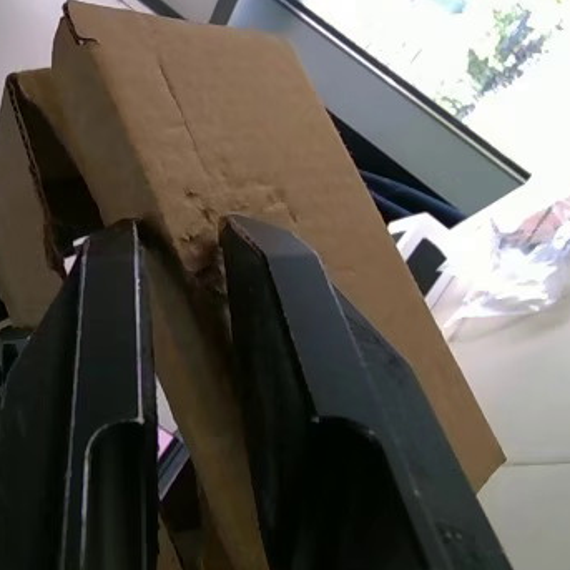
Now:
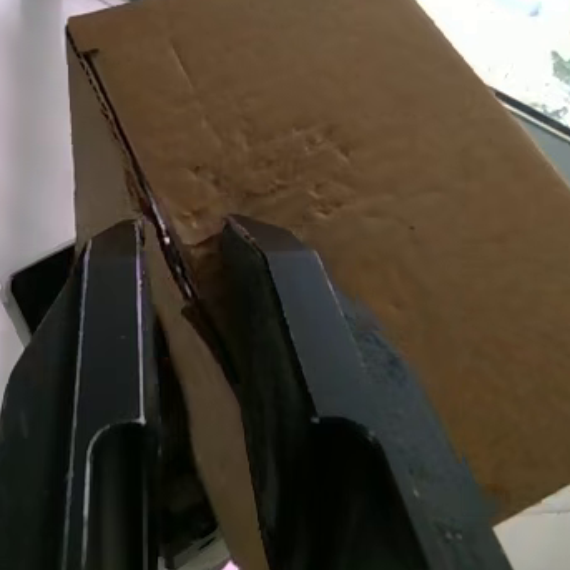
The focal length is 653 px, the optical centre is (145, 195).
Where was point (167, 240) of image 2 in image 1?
moved
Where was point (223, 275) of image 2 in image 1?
on the gripper
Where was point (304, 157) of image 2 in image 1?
moved
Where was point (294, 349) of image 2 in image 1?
on the gripper
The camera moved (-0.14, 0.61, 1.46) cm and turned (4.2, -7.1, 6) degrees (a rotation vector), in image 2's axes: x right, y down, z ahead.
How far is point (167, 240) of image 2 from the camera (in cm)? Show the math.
Same point in image 1: it moved, so can't triangulate
Depth by eye ≈ 11.0 cm
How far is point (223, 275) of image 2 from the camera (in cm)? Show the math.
Same point in image 1: it moves with the camera, so can't triangulate
Depth by eye ≈ 10.2 cm
